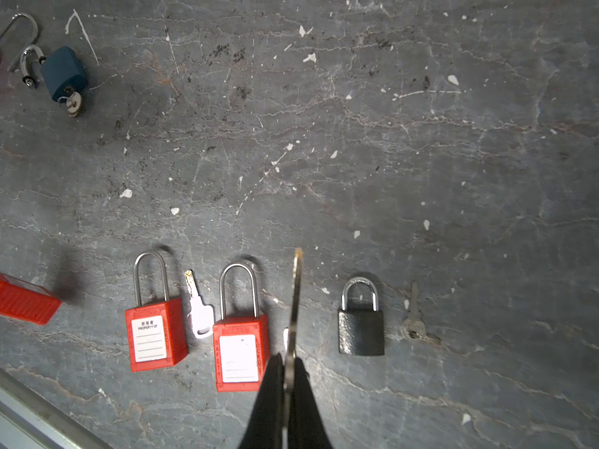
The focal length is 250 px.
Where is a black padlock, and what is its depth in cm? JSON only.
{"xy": [361, 330], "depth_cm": 17.9}
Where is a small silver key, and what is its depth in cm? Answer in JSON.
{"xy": [413, 314], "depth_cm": 18.3}
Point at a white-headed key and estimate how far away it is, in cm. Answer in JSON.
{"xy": [200, 311], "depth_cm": 21.2}
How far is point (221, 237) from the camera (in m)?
0.21
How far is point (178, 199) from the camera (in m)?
0.22
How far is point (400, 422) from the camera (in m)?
0.18
